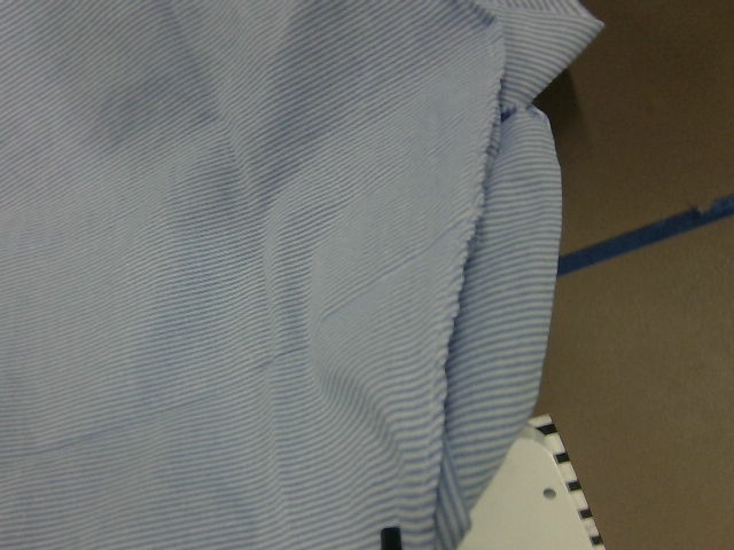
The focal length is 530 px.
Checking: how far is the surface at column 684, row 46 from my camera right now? 24.3 centimeters
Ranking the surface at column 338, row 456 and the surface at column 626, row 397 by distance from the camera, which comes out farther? the surface at column 626, row 397
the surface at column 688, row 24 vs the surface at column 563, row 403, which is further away the surface at column 563, row 403
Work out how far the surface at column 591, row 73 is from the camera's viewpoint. 25.3 centimeters
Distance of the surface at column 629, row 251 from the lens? 26.9 centimeters
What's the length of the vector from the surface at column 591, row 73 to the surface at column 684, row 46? 4.1 centimeters
